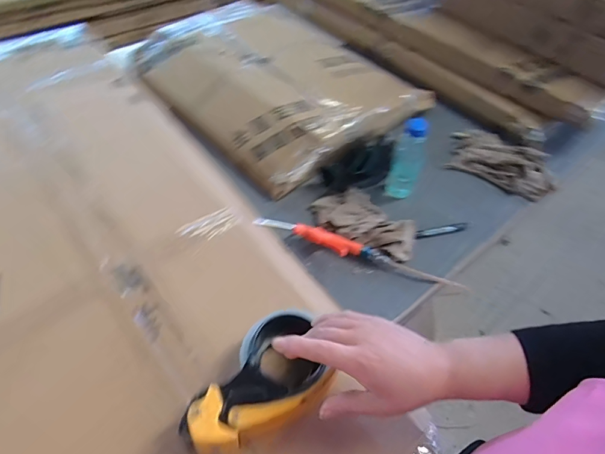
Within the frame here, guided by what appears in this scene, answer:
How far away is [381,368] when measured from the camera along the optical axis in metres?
0.337

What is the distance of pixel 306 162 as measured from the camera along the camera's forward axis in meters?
0.914

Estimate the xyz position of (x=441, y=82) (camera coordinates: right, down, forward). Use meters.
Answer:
(0.407, -0.420, 1.130)

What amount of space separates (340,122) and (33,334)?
719 mm

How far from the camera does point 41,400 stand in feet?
1.489

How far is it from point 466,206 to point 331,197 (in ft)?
1.049

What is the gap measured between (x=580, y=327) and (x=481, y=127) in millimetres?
846

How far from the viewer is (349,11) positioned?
4.220ft

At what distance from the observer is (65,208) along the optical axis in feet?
1.973

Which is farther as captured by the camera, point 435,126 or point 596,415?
point 435,126

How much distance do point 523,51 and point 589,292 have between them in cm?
108.9

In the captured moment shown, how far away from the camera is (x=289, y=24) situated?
141.3 cm

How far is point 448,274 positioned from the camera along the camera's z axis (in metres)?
0.836

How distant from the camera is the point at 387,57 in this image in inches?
46.87

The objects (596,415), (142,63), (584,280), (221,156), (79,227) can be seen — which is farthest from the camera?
(584,280)

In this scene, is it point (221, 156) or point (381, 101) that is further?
point (381, 101)

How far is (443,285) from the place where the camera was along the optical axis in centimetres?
77.7

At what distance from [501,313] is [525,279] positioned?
8.96 inches

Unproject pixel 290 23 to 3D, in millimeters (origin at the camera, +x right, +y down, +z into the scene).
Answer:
(-38, -714, 1413)

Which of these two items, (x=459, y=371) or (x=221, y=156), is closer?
(x=459, y=371)

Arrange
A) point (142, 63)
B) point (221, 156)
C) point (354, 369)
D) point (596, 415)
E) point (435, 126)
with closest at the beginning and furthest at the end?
point (596, 415) → point (354, 369) → point (221, 156) → point (435, 126) → point (142, 63)

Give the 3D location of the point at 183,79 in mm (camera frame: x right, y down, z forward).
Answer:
(-321, -406, 1133)

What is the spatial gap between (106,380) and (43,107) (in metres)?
0.543
